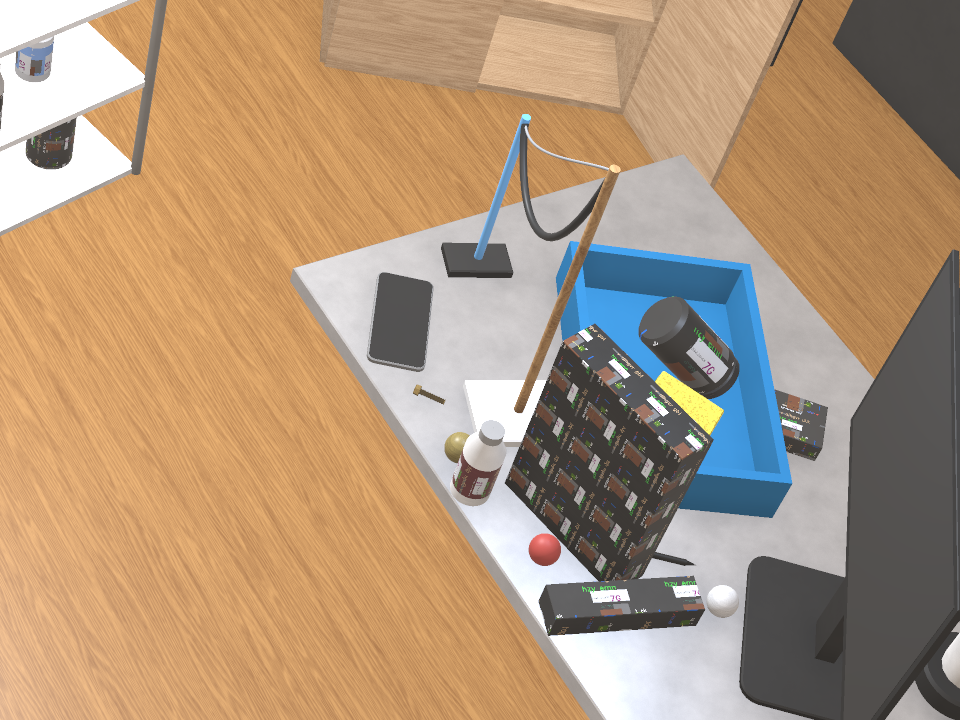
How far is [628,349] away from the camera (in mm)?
2727

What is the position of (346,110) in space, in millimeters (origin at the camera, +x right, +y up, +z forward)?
(-257, 480, 3867)

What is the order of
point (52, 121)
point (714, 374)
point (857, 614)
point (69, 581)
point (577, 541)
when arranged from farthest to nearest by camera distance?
point (52, 121) > point (69, 581) > point (714, 374) > point (577, 541) > point (857, 614)

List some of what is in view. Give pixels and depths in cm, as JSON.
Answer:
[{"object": "box", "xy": [801, 425], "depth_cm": 267.4}, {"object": "monitor", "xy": [883, 543], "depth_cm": 227.1}]

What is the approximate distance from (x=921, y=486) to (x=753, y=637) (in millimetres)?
361

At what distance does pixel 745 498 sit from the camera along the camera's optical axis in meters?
2.561

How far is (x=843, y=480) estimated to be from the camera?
2.669 m

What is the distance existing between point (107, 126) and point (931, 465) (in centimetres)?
198.6

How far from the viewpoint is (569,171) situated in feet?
12.814

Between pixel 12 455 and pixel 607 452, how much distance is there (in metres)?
1.206

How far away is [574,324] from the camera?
8.727 ft

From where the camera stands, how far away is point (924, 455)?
2.211 metres

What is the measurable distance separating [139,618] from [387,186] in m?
1.076

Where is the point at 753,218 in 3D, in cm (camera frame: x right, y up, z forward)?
(53.7, 27.8, 394.4)

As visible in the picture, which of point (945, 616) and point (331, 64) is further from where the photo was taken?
point (331, 64)

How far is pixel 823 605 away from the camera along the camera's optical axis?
2.511 meters

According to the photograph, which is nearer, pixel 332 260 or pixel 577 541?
pixel 577 541

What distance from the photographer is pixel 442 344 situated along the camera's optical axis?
2.656 meters
